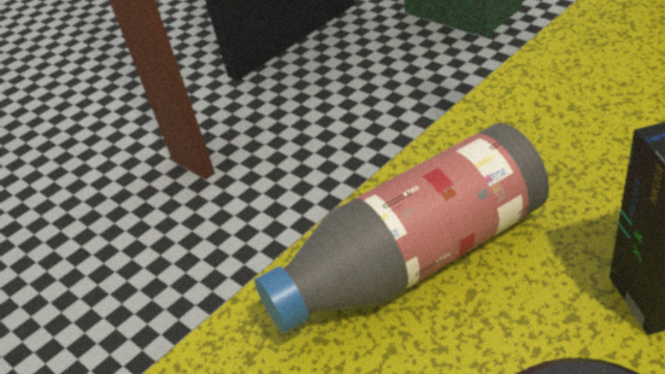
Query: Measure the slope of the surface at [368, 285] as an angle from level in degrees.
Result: Approximately 79 degrees
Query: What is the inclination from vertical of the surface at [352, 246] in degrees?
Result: Approximately 54 degrees
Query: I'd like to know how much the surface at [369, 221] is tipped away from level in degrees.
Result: Approximately 14 degrees
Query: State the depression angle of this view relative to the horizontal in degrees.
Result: Approximately 41 degrees
